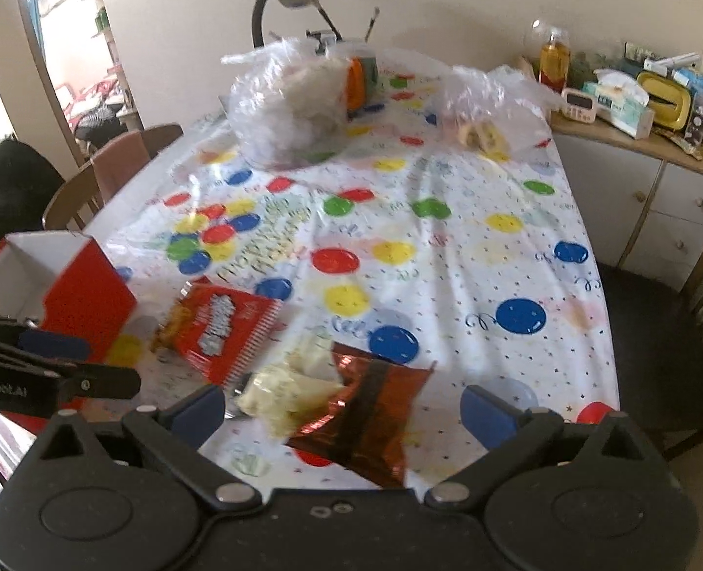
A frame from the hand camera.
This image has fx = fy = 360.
How far apart, point to point, are point (535, 189) and point (536, 462), in cm? 48.4
Checking: how far is point (536, 462) from my camera right now, in cm? 6.7
Point (120, 363): how much farther than point (178, 509), in cm? 28.1
